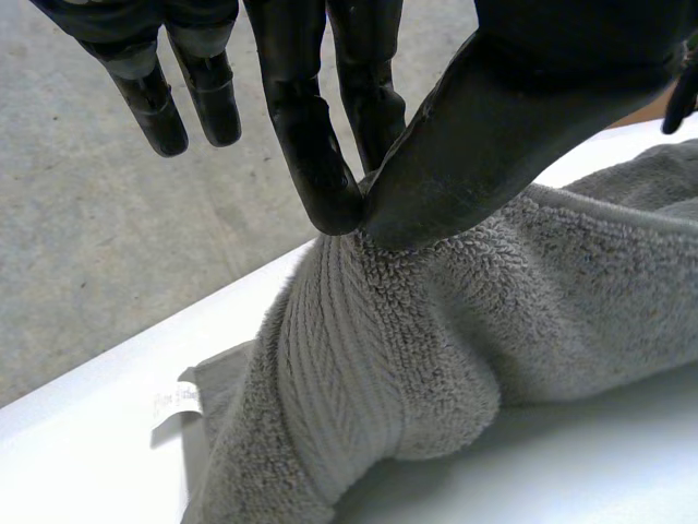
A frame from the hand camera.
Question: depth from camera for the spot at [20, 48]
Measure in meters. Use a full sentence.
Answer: The z-distance from the camera to the spot at [20, 48] is 0.549 m.

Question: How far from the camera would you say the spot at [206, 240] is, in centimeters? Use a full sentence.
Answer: The estimated depth of the spot at [206, 240] from the camera is 70.2 cm.

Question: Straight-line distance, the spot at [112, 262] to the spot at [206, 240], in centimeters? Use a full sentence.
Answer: The real-world distance between the spot at [112, 262] and the spot at [206, 240] is approximately 14.2 cm.

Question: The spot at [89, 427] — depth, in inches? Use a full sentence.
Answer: The camera is separated from the spot at [89, 427] by 16.0 in.

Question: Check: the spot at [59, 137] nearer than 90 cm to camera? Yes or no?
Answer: yes

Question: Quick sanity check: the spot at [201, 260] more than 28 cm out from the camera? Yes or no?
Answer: yes

